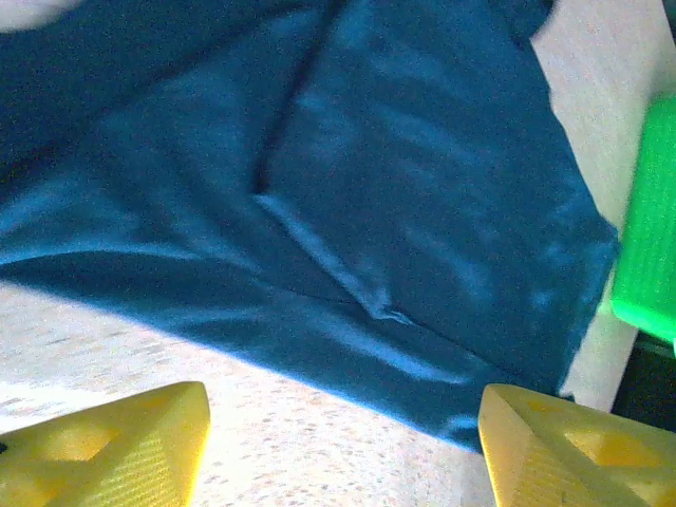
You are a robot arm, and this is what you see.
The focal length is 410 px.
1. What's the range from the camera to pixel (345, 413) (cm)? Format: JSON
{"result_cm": 30.9}
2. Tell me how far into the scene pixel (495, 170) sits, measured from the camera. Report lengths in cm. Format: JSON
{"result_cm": 36.2}
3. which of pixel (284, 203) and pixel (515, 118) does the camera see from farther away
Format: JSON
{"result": "pixel (515, 118)"}
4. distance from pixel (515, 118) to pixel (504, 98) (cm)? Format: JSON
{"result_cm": 2.5}
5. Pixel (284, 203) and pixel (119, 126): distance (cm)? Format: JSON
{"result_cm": 9.2}
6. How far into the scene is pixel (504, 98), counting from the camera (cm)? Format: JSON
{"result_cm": 35.0}
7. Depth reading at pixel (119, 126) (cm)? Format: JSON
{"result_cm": 18.4}
